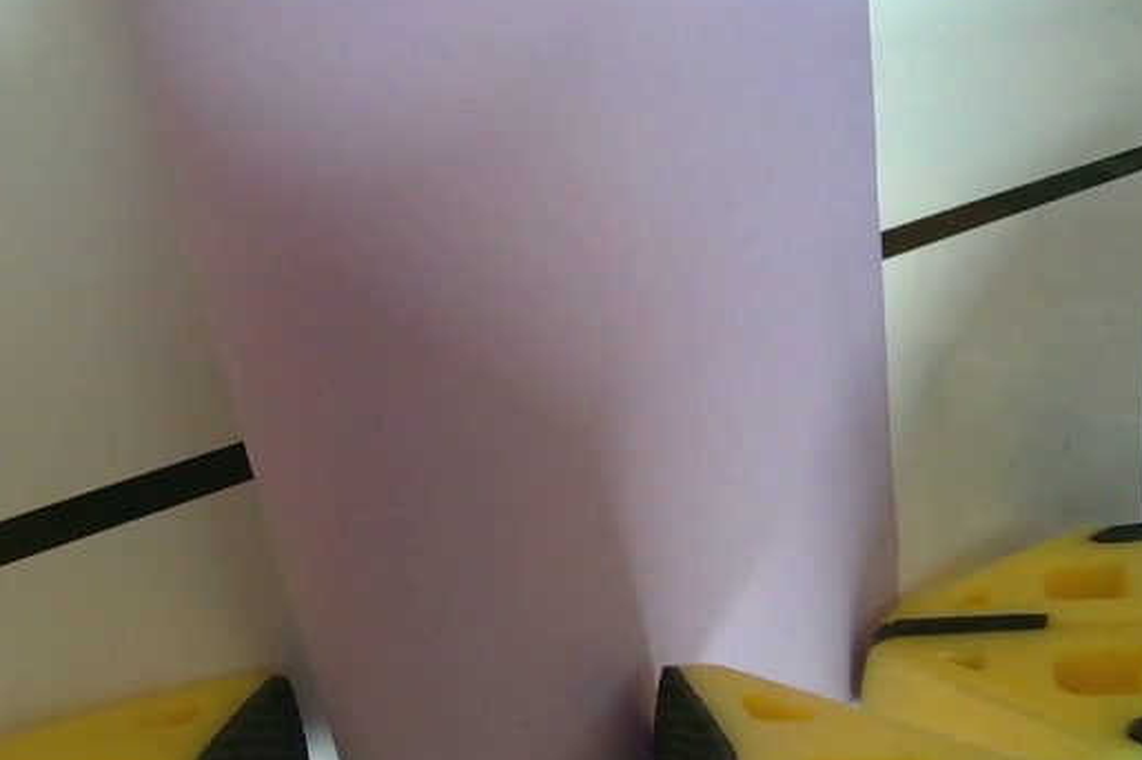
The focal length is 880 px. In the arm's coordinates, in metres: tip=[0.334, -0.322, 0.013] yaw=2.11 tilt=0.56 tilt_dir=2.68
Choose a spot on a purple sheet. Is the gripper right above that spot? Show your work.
Purple sheet: pixel (519, 136)
Where the gripper would land: (468, 703)
Offset right in the image: about 0.005 m
Offset up in the image: about 0.059 m
Image right, in the arm's axes = (cos(yaw), sin(yaw)) = (cos(2.11), sin(2.11)) = (-0.513, 0.858)
Image up, in the arm's axes = (-sin(yaw), cos(yaw)) = (-0.858, -0.513)
Move = offset right * image right + offset up * image up = 0.005 * (-0.513, 0.858) + 0.059 * (-0.858, -0.513) = (-0.053, -0.026) m
Goal = tip + move = (0.334, -0.322) + (-0.053, -0.026) = (0.281, -0.348) m
Distance to move = sqrt((-0.053)^2 + (-0.026)^2) = 0.059 m
Lined up (within 0.02 m)? 0.059 >= 0.02, so no
